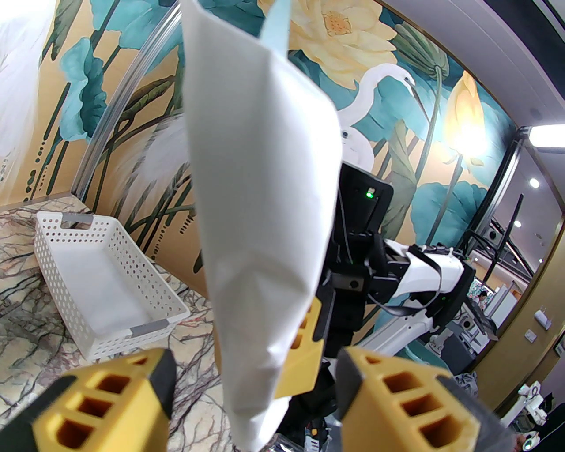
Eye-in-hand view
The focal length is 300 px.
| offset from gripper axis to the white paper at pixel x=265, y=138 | right 1 centimetre / up 7 centimetres |
